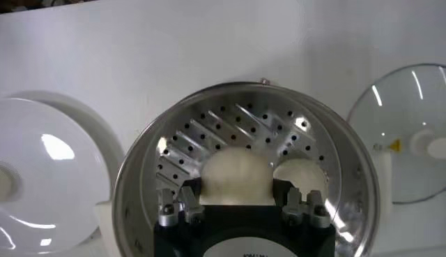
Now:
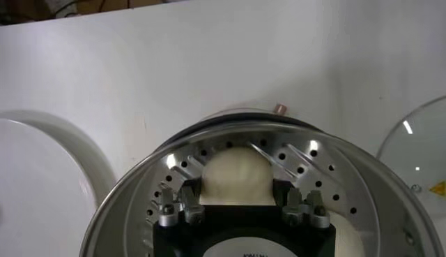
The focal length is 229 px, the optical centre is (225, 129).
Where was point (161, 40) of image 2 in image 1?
[157, 21]
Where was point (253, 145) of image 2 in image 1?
[241, 108]
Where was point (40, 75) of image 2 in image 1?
[46, 55]
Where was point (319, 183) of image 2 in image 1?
[294, 137]
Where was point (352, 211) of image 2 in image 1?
[320, 158]
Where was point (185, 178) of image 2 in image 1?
[188, 137]
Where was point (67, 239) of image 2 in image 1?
[81, 203]
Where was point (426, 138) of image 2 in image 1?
[387, 104]
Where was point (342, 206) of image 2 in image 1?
[313, 154]
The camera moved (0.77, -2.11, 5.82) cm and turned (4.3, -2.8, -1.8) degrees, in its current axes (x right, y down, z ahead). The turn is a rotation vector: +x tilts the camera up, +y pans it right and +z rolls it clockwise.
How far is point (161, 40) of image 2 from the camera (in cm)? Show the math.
Match in image 1: (157, 21)
Lens distortion: small
Without the rotation = (157, 21) rotated by (-4.3, 2.8, 1.8) degrees = (174, 41)
Disparity in x = 174 − 161 = 13 px
Pixels from centre = 174 − 225 = -51 px
Depth = (focal length × move right − pixels from centre × move ahead) / disparity = (229 × 0.77 − (-51) × 5.82) / 13 = (176.33 − (-296.82)) / 13 = 473.15 / 13 = 36.4 cm
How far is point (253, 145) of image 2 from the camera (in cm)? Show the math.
Match in image 1: (241, 108)
Lens distortion: small
Without the rotation = (241, 108) rotated by (-4.3, 2.8, 1.8) degrees = (253, 126)
Disparity in y = 126 − 145 = -19 px
Pixels from centre = 126 − 129 = -3 px
Depth = (focal length × move down − pixels from centre × move ahead) / disparity = (229 × (-2.11) − (-3) × 5.82) / (-19) = (-483.19 − (-17.46)) / (-19) = -465.73 / (-19) = 24.5 cm
